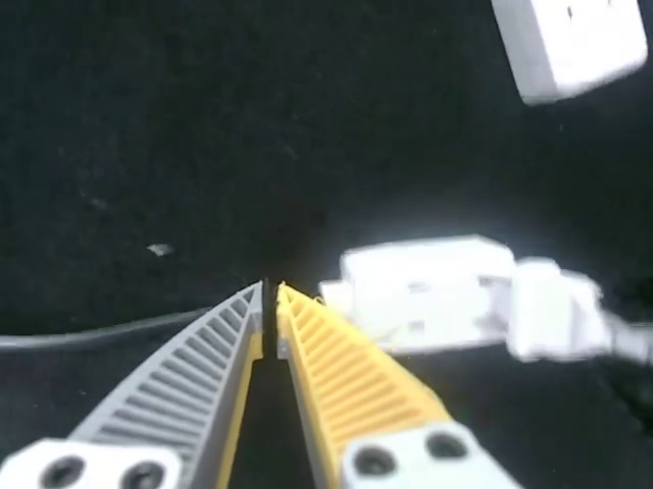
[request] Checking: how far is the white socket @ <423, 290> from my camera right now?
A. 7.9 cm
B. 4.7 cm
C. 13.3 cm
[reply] C
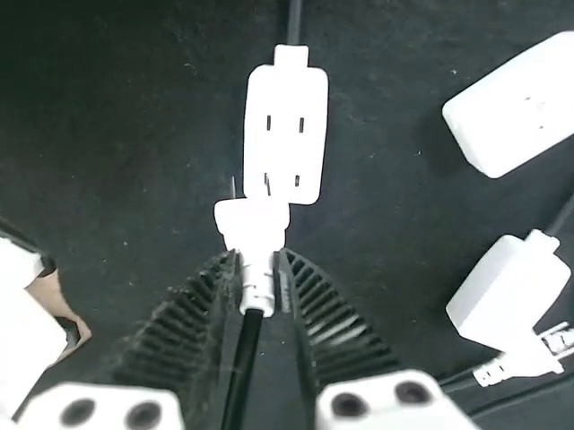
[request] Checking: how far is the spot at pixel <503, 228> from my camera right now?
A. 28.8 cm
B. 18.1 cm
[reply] B
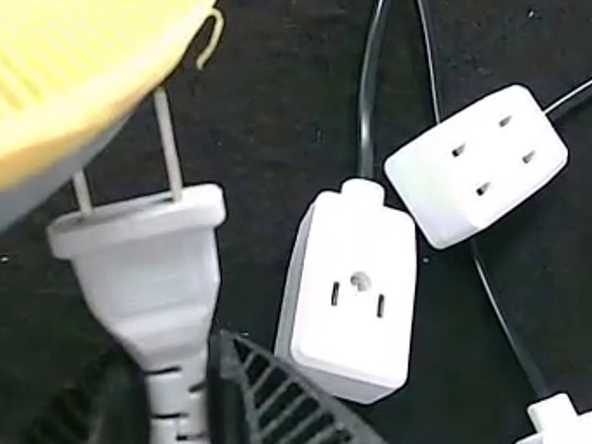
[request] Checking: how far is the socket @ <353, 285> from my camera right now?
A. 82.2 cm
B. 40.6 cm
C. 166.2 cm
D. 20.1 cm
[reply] D
